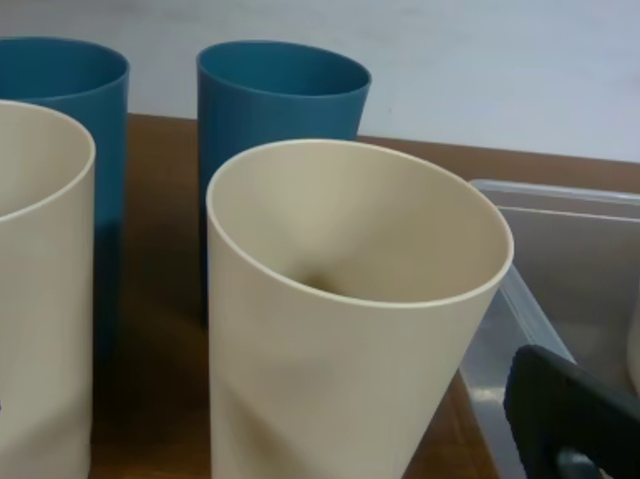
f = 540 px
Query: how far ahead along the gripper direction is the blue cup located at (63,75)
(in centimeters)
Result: approximately 21 centimeters
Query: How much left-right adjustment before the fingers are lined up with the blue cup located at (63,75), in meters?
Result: 0.10 meters to the left
